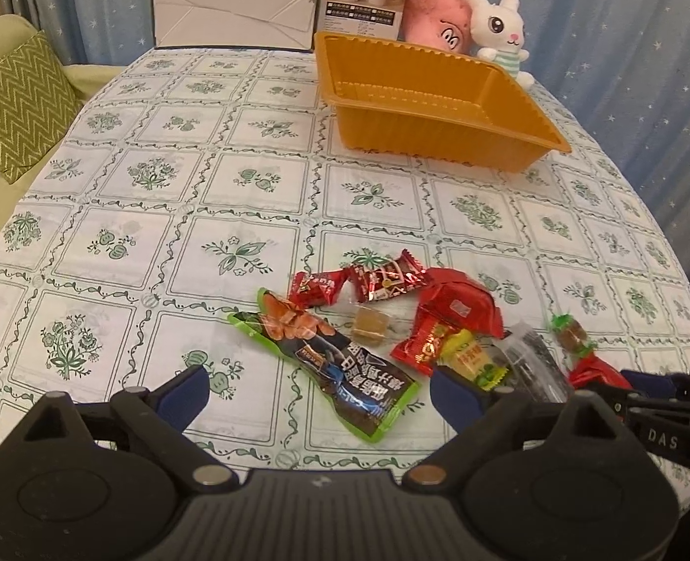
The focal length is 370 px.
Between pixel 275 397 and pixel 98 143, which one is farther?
pixel 98 143

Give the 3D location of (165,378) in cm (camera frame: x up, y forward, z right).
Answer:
(-5.8, 19.2, -10.4)

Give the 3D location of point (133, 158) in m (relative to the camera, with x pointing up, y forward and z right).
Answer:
(0.118, 0.299, -0.202)

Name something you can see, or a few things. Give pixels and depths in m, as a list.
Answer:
- dark green-edged snack bag (330,363): 0.196 m

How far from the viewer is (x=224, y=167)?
1.008ft

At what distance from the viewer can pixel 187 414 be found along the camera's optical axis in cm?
11.2

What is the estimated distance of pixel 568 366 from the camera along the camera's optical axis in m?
0.24

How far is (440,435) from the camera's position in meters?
0.20

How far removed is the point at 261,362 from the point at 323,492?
161 mm

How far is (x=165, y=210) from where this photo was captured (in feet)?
0.88

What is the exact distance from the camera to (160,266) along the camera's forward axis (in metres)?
0.24

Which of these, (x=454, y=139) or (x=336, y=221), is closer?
(x=336, y=221)

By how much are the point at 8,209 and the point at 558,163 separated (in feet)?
3.84

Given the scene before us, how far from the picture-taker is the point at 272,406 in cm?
19.6

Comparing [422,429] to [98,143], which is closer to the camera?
[422,429]

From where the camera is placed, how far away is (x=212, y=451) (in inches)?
6.84

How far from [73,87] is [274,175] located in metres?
1.08

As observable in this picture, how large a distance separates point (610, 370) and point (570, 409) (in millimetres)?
193
